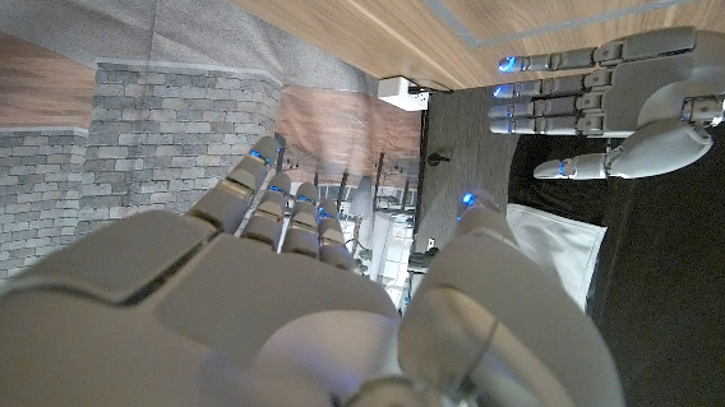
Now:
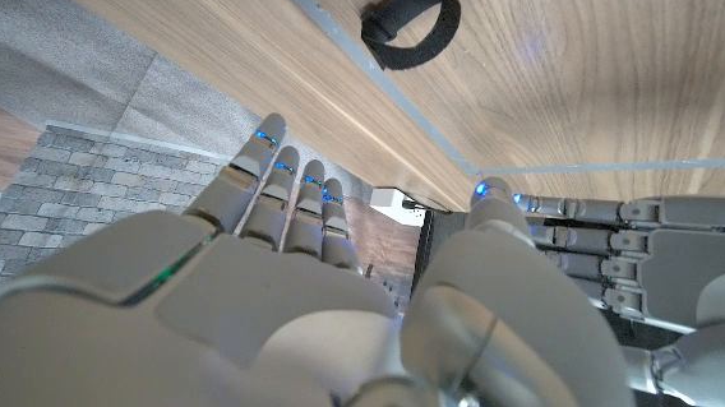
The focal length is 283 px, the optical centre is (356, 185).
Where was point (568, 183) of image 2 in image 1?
[560, 39]
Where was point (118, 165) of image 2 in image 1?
[162, 91]
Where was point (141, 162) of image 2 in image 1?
[179, 86]
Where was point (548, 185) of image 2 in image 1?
[542, 45]
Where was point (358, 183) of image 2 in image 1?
[364, 78]
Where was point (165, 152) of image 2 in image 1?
[196, 73]
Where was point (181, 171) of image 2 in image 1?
[214, 90]
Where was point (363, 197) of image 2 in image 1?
[369, 91]
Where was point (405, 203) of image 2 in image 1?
[410, 89]
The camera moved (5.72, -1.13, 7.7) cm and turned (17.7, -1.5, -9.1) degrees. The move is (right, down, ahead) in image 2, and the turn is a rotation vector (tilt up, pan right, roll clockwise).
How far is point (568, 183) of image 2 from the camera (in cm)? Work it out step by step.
In image 1: (560, 39)
Lens distortion: small, but non-square pixels can throw off triangulation
Depth ≈ 40.7 cm
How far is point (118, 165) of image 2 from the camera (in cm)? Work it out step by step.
In image 1: (162, 91)
Lens distortion: small, but non-square pixels can throw off triangulation
Depth ≈ 38.6 cm
